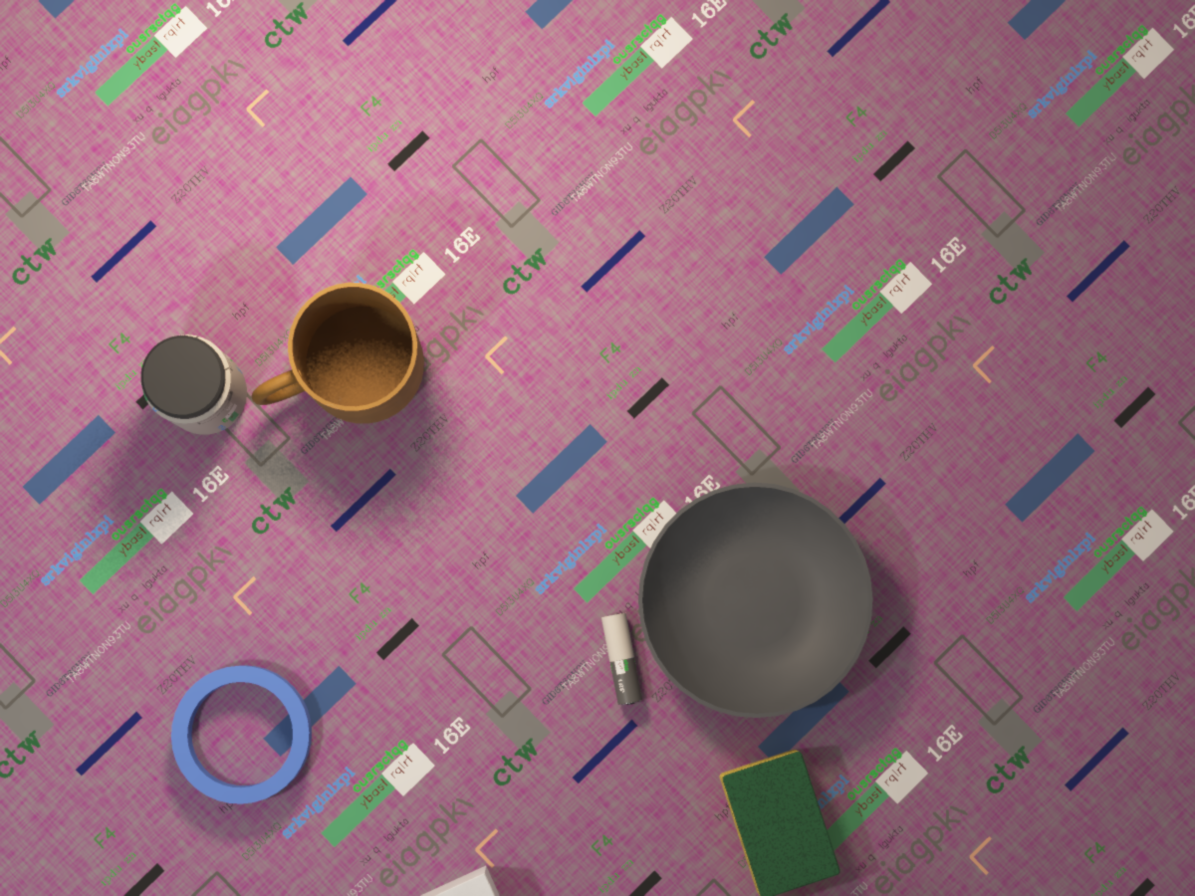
Please estimate how far the bowl at (755, 599) lies from the mug at (351, 355).
Options: 1.8 ft | 2.9 ft | 1.1 ft
Answer: 1.1 ft
Say the depth of the jar at (193, 384).
Options: 8.3 ft | 5.8 ft
Answer: 5.8 ft
From the camera, how far is the mug at (351, 355)?
Options: 3.1 ft | 6.2 ft | 12.7 ft
Answer: 6.2 ft
Is the gap between the camera and the bowl at (755, 599) smaller than 4 ft?
Options: Yes | No
Answer: No
Distance of the surface at (292, 688) from the lens?
Options: 3.1 ft | 6.1 ft | 12.0 ft
Answer: 6.1 ft
the depth at the surface at (30, 44)?
Options: 1.7 ft | 6.3 ft | 11.9 ft | 3.3 ft
Answer: 6.3 ft
